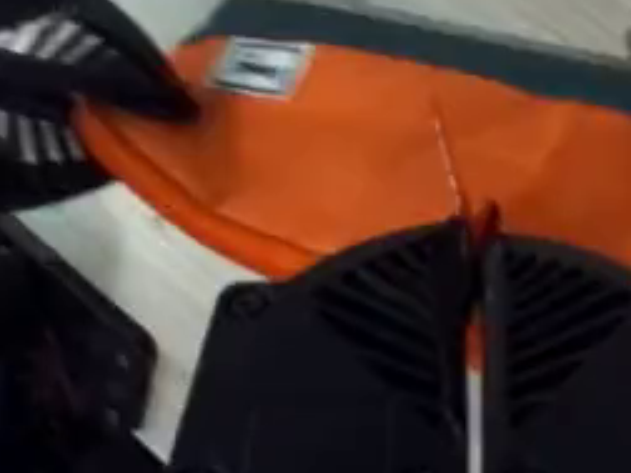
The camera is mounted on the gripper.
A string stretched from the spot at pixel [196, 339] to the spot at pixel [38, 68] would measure twenty centimetres.
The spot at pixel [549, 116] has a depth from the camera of twenty-four centimetres.
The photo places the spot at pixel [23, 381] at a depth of fifty-four centimetres.
